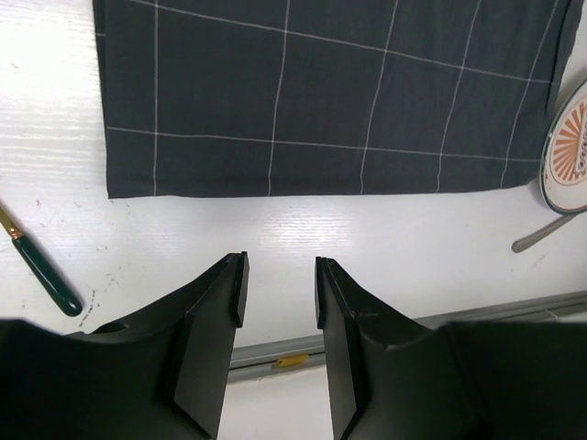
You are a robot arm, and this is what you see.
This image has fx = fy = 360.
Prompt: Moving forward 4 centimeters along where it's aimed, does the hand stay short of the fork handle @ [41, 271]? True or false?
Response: true

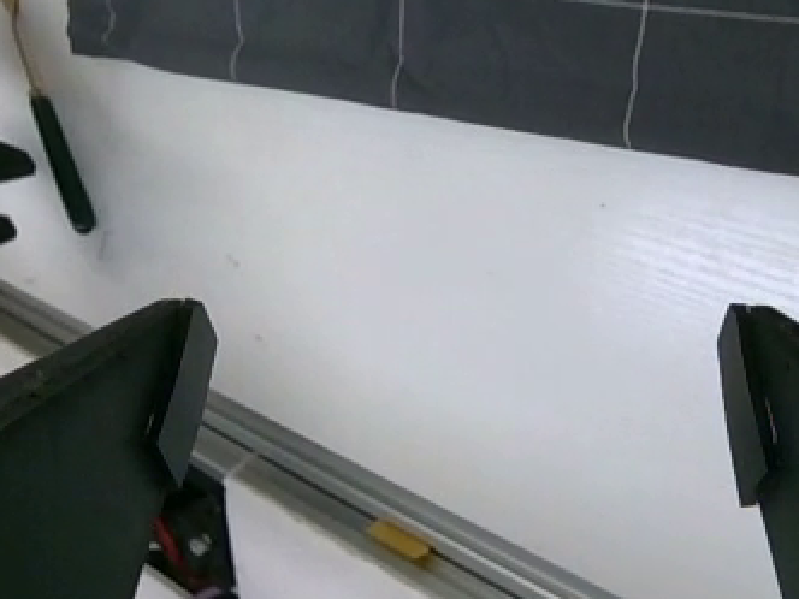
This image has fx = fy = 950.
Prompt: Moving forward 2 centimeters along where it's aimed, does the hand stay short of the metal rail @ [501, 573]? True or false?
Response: true

